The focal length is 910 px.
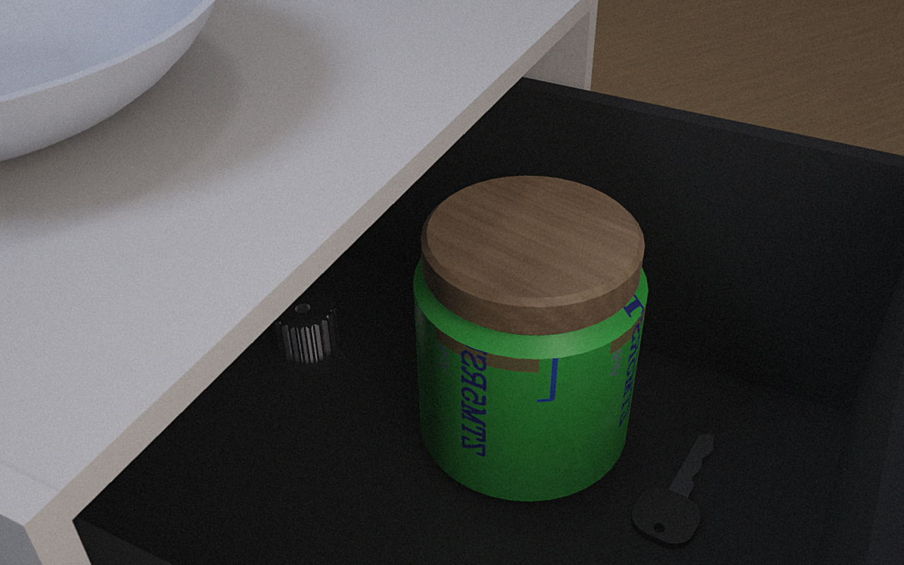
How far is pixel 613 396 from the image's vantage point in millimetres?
304

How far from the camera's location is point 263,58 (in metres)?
0.28

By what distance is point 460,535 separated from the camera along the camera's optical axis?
0.32m

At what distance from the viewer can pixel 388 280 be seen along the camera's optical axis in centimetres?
43.1

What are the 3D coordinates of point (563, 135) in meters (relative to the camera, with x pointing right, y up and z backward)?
(0.043, 0.056, -0.349)

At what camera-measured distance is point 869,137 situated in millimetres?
2091

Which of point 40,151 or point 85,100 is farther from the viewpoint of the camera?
point 40,151

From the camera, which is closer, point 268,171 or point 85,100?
point 85,100

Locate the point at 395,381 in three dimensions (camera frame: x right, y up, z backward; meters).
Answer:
(-0.023, -0.041, -0.378)

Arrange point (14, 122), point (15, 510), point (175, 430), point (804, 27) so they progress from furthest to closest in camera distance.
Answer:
point (804, 27) → point (175, 430) → point (14, 122) → point (15, 510)

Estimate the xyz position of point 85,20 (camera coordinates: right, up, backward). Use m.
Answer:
(-0.117, 0.084, -0.291)

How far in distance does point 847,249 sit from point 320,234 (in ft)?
0.67

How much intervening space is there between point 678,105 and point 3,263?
2.17 meters

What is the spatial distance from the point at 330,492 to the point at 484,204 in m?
0.12

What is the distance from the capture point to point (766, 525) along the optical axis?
31.9cm

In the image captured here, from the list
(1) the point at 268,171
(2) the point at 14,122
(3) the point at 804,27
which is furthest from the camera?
(3) the point at 804,27

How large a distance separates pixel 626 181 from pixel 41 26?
0.689 ft

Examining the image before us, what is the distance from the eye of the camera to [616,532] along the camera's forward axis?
0.32 meters

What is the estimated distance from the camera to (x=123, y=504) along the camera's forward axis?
330mm

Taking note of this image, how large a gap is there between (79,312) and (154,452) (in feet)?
0.58

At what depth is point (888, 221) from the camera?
308mm

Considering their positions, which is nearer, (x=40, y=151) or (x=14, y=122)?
(x=14, y=122)

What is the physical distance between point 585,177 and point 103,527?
0.22 metres
